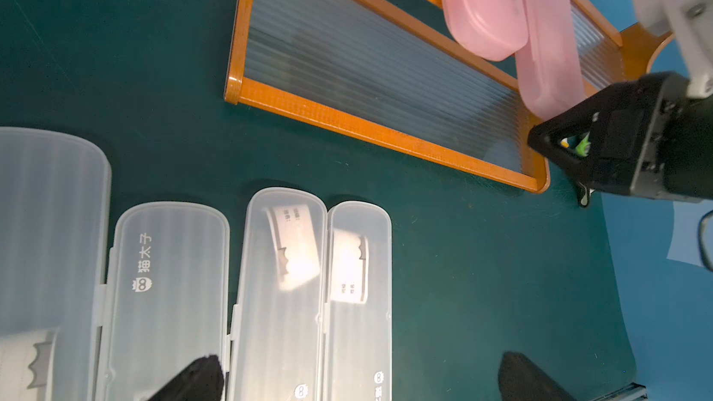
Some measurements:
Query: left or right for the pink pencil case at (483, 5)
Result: right
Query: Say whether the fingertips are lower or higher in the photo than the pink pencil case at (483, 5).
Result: lower
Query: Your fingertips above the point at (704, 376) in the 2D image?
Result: yes
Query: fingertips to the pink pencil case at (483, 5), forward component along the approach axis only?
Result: ~15.1 cm
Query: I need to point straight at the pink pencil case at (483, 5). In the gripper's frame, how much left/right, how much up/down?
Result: right by 7.6 cm; up by 10.3 cm
